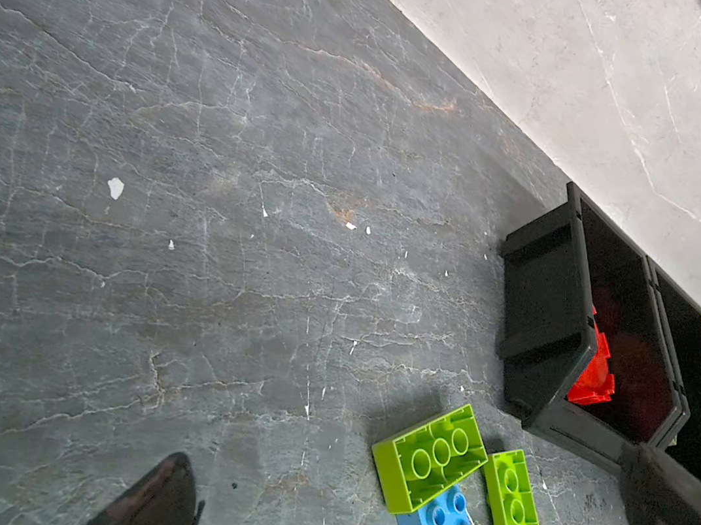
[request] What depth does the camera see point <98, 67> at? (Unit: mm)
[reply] That's 238 millimetres.
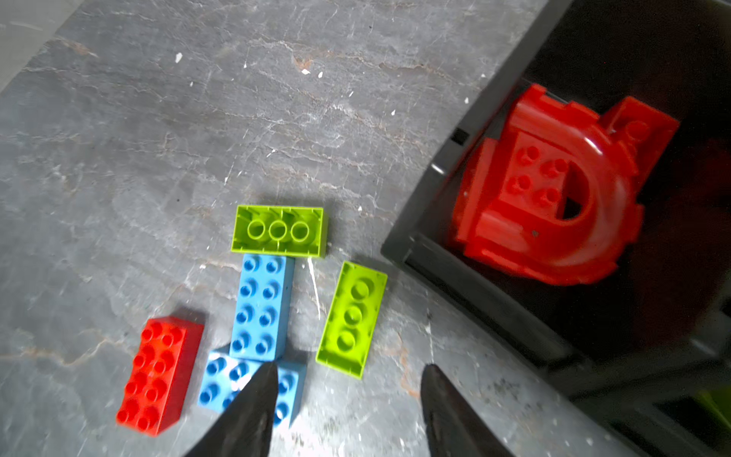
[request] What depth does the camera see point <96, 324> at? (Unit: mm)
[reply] That's 205 millimetres.
